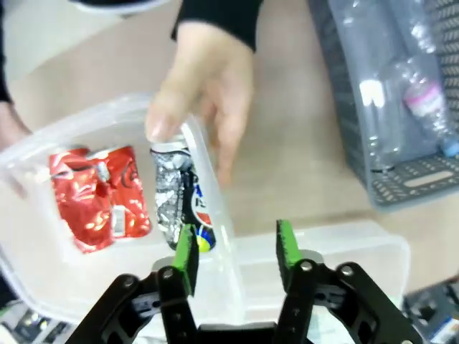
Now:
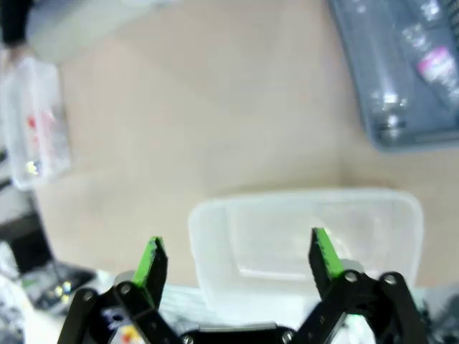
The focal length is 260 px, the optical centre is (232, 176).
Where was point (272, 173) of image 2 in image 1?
[258, 219]
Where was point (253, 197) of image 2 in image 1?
[239, 243]
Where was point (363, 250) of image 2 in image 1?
hidden
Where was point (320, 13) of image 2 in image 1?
[309, 42]
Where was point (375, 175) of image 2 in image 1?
[361, 213]
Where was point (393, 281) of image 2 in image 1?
on the gripper
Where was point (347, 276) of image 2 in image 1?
on the gripper
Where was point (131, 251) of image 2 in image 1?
hidden
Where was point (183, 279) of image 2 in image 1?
hidden
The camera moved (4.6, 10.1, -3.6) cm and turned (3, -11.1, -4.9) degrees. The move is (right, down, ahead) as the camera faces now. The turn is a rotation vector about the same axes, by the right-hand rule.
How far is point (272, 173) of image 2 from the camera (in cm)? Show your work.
Same point in image 1: (258, 219)
Lens distortion: small
Without the rotation = (258, 219) rotated by (-3, 11.1, 4.9) degrees = (306, 239)
Shift in y = 239 - 173 = 66 px
Pixels from centre = 239 - 176 = 63 px
Depth = (focal length × move down - pixels from centre × move ahead) / shift = (260 × 10.1 - 63 × (-3.6)) / 66 = (2626 - (-226.8)) / 66 = 2852.8 / 66 = 43.2 cm
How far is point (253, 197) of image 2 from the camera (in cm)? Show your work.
Same point in image 1: (239, 243)
Lens distortion: small
Without the rotation = (239, 243) rotated by (-3, 11.1, 4.9) degrees = (284, 262)
Shift in y = 262 - 197 = 65 px
Pixels from centre = 262 - 176 = 86 px
Depth = (focal length × move down - pixels from centre × move ahead) / shift = (260 × 10.1 - 86 × (-3.6)) / 65 = (2626 - (-309.6)) / 65 = 2935.6 / 65 = 45.2 cm
